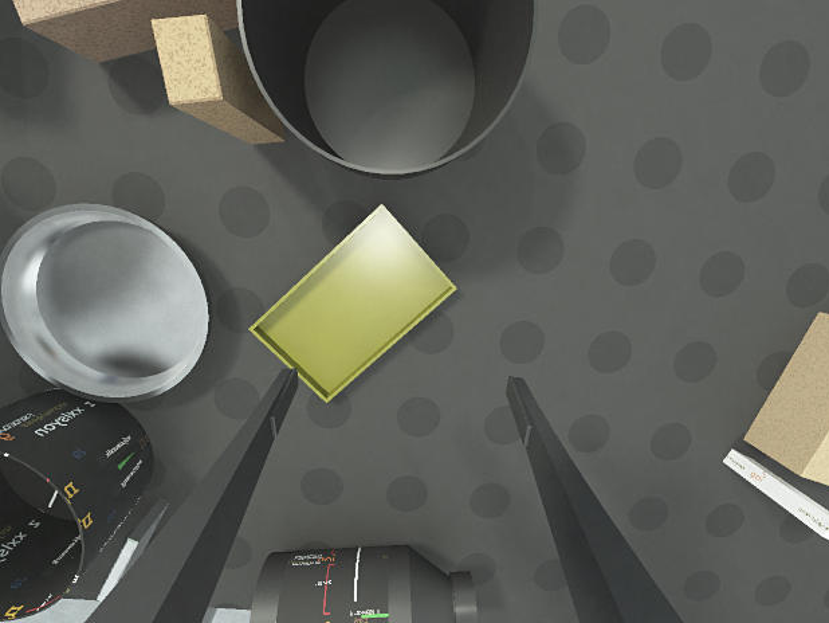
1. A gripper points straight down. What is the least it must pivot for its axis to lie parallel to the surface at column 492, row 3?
Approximately 3°.
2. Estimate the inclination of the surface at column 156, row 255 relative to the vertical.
Approximately 90°.
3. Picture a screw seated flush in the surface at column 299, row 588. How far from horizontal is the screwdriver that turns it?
Approximately 22°.
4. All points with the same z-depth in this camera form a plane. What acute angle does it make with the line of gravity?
Approximately 75°.
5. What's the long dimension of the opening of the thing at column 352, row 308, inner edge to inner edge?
Approximately 10.3 cm.
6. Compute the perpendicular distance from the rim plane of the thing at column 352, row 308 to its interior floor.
Approximately 0.8 cm.
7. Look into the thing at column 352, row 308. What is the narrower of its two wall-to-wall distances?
Approximately 6.1 cm.
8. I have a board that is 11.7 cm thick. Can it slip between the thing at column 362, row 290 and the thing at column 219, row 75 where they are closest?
No.
